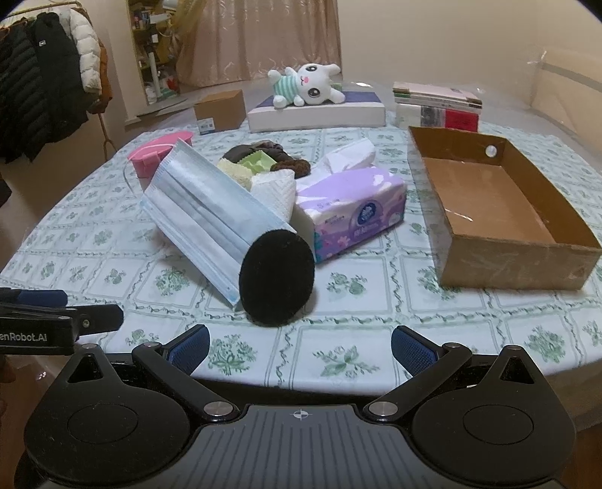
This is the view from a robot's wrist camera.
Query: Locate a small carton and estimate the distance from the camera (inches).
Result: [220, 111], 27.7 in
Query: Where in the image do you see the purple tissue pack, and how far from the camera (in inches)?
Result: [353, 210], 11.0 in
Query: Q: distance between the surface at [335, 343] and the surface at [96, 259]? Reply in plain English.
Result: distance from the surface at [335, 343] to the surface at [96, 259] is roughly 14.8 in
